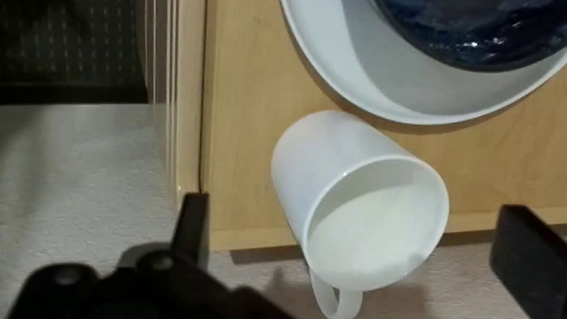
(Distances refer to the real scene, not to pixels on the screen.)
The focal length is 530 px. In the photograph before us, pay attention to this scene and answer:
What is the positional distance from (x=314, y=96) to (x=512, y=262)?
0.792ft

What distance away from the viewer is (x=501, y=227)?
0.520 feet

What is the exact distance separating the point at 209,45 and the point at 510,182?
0.28 m

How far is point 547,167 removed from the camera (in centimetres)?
46.4

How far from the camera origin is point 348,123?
354 millimetres

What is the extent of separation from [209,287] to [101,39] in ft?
3.28

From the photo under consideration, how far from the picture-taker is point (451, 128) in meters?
0.42

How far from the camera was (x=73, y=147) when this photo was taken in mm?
800

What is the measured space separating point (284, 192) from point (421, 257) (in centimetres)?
9.5

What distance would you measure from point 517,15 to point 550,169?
0.598ft

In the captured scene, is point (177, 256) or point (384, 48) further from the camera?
point (384, 48)

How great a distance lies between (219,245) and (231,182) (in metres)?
0.06

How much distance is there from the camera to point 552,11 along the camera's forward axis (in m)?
0.33

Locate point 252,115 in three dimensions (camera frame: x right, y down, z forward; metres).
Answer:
(-0.022, -0.031, 0.370)

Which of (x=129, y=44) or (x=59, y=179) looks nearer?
(x=59, y=179)

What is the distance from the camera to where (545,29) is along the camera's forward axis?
12.88 inches

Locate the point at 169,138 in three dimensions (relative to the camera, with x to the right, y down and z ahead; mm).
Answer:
(-93, -17, 426)

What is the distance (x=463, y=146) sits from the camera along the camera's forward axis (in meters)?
0.43

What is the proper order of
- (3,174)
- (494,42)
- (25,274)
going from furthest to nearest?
(3,174) → (25,274) → (494,42)

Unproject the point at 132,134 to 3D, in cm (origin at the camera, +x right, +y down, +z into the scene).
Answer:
(-25.7, -4.2, 88.6)

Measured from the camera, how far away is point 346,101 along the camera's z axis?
15.27 inches

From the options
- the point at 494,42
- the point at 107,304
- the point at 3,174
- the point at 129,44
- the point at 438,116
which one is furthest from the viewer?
the point at 129,44
